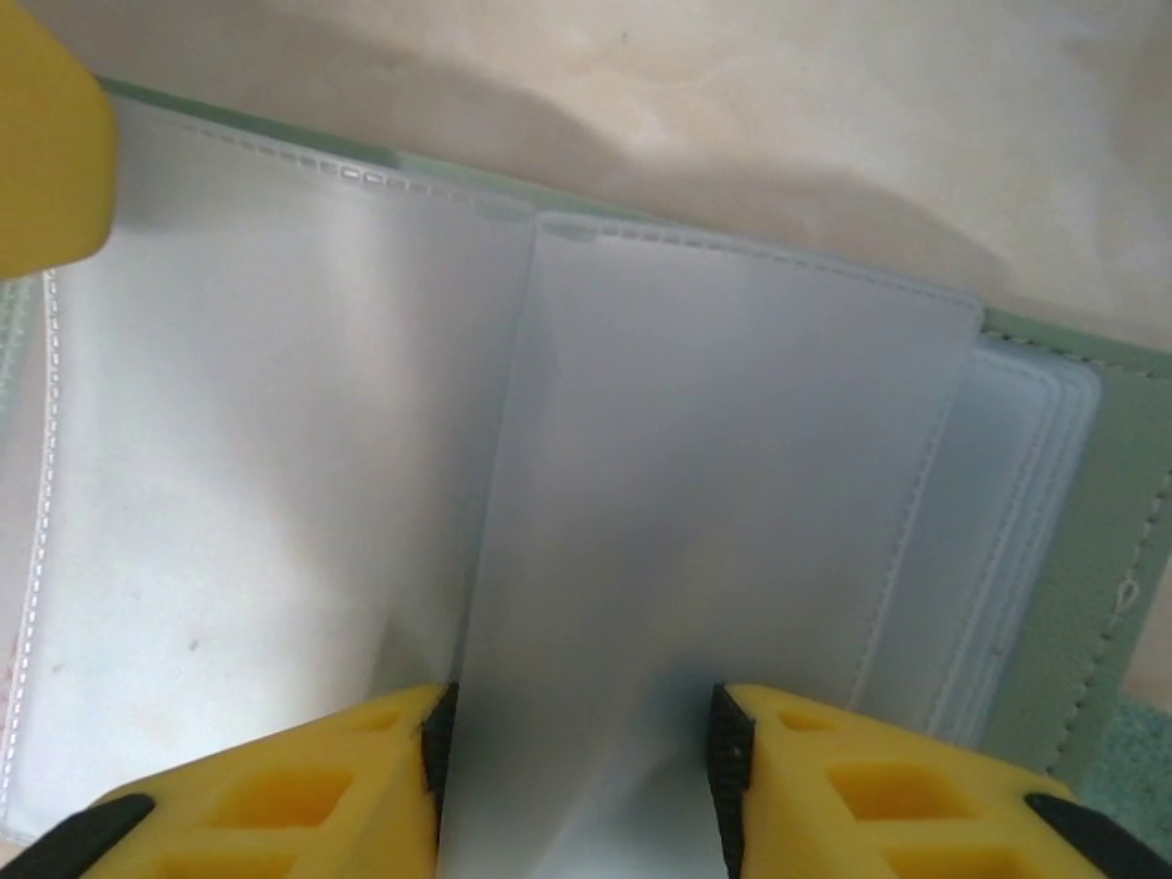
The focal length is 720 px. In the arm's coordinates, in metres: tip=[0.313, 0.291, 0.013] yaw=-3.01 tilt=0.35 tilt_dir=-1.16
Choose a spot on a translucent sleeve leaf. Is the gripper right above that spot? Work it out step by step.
Translucent sleeve leaf: at (733, 477)
Spot straight below the gripper: (591, 719)
Error right in the picture ≈ 0.017 m
Error up in the picture ≈ 0.032 m
Picture right, in the arm's axes = (cos(yaw), sin(yaw)) = (cos(-3.01), sin(-3.01)) = (-0.991, -0.131)
Picture up, in the arm's axes = (-sin(yaw), cos(yaw)) = (0.131, -0.991)
Move = error right * picture right + error up * picture up = 0.017 * (-0.991, -0.131) + 0.032 * (0.131, -0.991) = (-0.013, -0.034) m
Target = tip + move = (0.313, 0.291) + (-0.013, -0.034) = (0.300, 0.257) m
Distance to move = sqrt((-0.013)^2 + (-0.034)^2) = 0.036 m
Lined up (within 0.02 m)? 0.036 >= 0.02, so no
